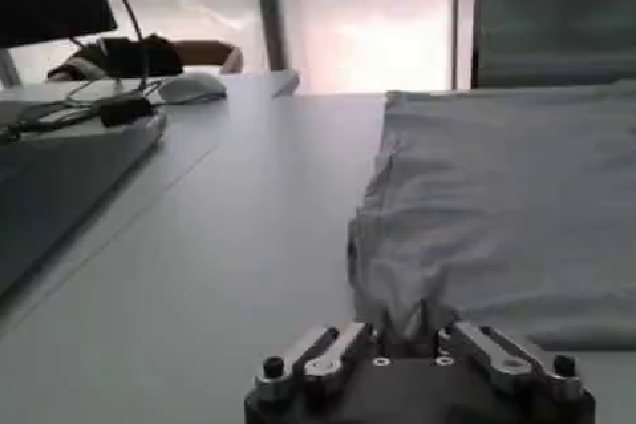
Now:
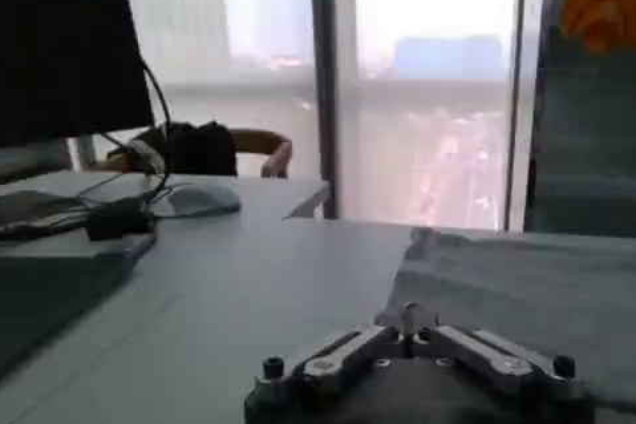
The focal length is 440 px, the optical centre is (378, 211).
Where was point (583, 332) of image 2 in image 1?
[522, 135]
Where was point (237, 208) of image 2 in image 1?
[223, 94]
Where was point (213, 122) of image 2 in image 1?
[153, 36]
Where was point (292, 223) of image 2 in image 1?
[282, 100]
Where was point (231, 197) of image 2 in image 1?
[219, 84]
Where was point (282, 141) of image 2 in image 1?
[230, 49]
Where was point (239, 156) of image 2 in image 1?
[185, 70]
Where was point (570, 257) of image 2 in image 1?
[511, 99]
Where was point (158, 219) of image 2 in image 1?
[158, 106]
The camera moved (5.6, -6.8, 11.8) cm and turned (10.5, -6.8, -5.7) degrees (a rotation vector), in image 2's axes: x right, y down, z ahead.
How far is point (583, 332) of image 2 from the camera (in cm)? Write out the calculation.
Match in image 1: (522, 135)
Lens distortion: small
Corrected for the turn = (522, 135) rotated by (-10.5, 6.8, 5.7) degrees = (583, 232)
Parallax in y = 232 - 332 = -100 px
Pixels from centre = 232 - 211 = 21 px
Depth = (focal length × move down - pixels from centre × move ahead) / parallax = (440 × (-6.8) - 21 × 11.8) / (-100) = (-2992 - 247.8) / (-100) = -3239.8 / (-100) = 32.4 cm
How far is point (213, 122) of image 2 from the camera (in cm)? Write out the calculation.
Match in image 1: (153, 36)
Lens distortion: small
Corrected for the turn = (153, 36) rotated by (-10.5, 6.8, 5.7) degrees = (238, 113)
Parallax in x = 238 - 213 = 25 px
Pixels from centre = 238 - 378 = -140 px
Depth = (focal length × move right - pixels from centre × move ahead) / parallax = (440 × 5.6 - (-140) × 11.8) / 25 = (2464 - (-1652)) / 25 = 4116 / 25 = 164.6 cm
